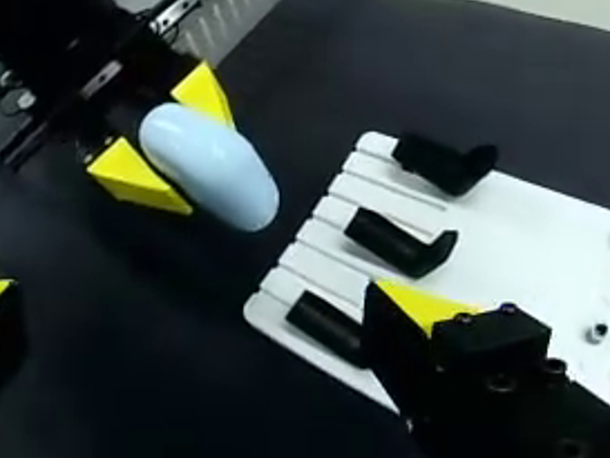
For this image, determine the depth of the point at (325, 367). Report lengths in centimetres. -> Depth: 26.0 centimetres.
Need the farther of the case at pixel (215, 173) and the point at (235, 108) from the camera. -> the point at (235, 108)
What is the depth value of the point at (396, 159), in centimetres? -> It's 29.5 centimetres away.
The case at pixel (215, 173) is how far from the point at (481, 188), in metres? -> 0.200 metres
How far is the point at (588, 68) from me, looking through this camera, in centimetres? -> Close to 31.5 centimetres.
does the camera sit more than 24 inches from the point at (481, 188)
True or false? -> false
